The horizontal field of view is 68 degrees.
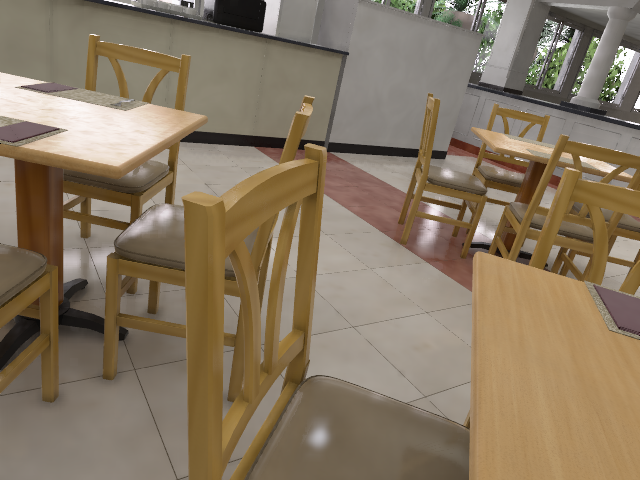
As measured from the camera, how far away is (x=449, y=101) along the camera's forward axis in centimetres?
584.5

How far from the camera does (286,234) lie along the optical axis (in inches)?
30.54

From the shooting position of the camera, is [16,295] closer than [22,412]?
Yes

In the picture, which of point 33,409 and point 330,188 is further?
point 330,188

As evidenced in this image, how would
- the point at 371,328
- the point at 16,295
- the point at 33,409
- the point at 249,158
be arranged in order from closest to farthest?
1. the point at 16,295
2. the point at 33,409
3. the point at 371,328
4. the point at 249,158

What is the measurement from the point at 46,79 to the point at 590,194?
3.75 metres

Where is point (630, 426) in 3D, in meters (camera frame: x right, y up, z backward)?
(0.366, -0.220, -0.565)

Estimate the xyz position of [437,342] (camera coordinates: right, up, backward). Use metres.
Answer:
(0.511, -0.445, -2.081)

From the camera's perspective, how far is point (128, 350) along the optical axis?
1629mm

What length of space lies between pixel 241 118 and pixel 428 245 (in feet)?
7.61

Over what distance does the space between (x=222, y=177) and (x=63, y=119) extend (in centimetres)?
230.2

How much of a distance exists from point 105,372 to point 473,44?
556.3cm

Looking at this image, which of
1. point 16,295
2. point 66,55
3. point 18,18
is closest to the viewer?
point 16,295

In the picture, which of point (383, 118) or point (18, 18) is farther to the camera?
point (383, 118)

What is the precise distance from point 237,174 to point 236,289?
99.07 inches

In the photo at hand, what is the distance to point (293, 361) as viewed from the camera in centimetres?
99.0

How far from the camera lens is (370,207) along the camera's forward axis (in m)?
3.67

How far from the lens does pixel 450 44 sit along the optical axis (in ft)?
17.94

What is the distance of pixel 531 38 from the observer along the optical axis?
6586mm

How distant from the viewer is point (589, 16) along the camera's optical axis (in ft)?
28.39

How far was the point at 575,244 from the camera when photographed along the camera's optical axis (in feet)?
8.01

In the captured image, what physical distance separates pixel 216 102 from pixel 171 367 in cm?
323.4

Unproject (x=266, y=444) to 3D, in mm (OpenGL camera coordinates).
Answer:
(-90, -345, -808)
